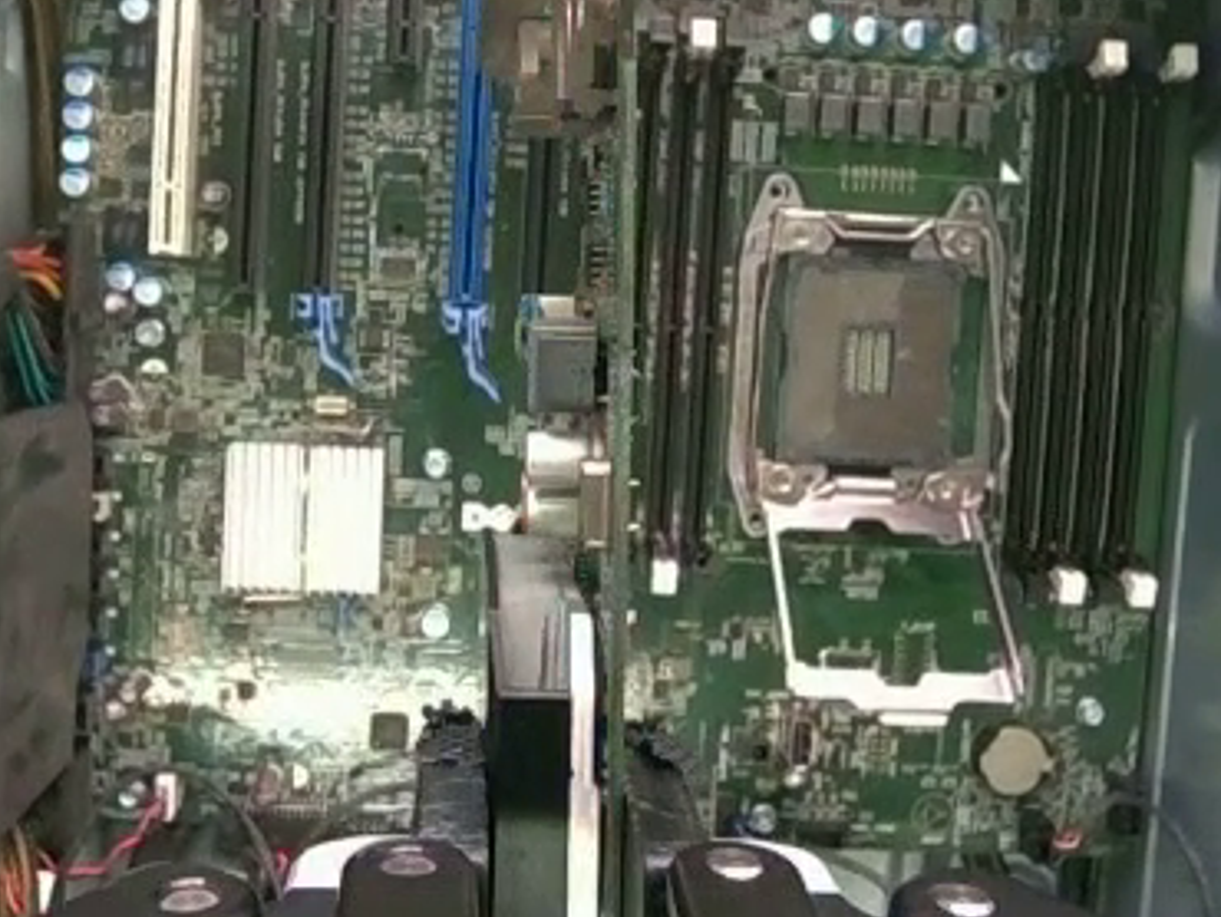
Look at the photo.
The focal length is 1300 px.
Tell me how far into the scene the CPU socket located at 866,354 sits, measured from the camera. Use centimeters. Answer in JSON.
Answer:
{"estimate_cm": 37.0}
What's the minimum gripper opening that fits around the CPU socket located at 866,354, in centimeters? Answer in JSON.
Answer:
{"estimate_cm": 7.9}
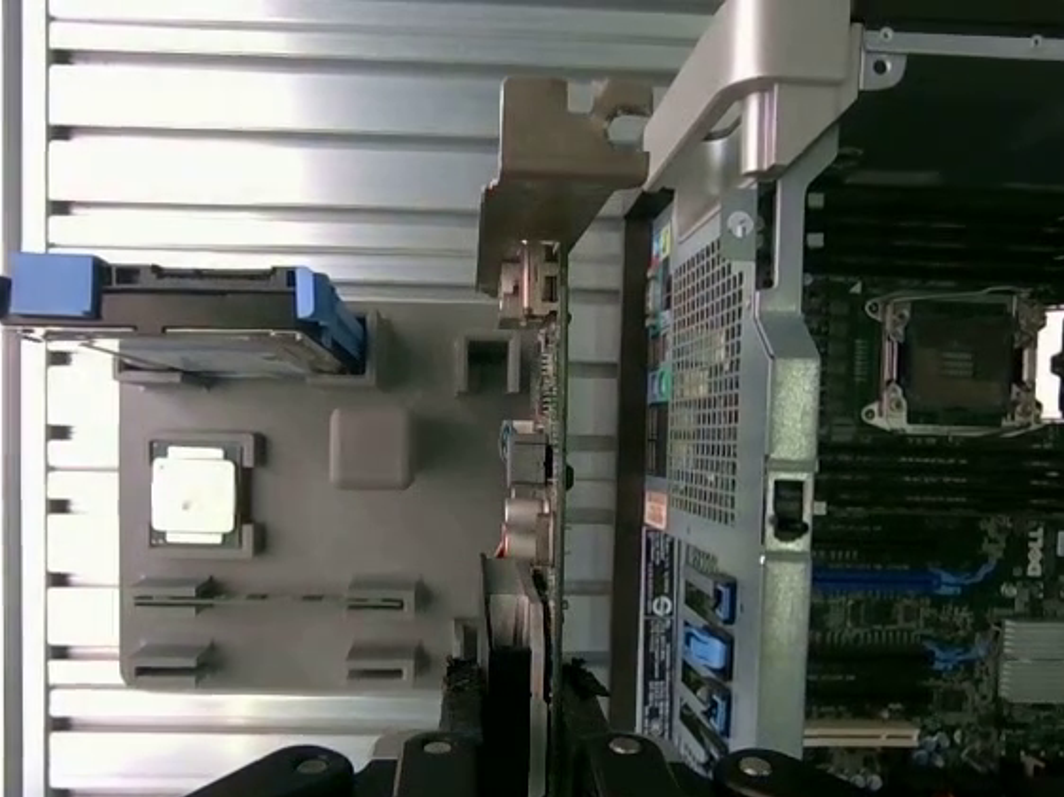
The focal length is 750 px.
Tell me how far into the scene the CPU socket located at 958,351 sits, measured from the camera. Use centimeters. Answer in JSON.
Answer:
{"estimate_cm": 39.1}
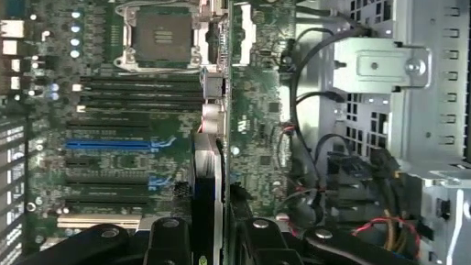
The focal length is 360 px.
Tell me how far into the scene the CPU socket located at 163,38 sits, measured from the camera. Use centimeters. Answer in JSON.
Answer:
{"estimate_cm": 38.5}
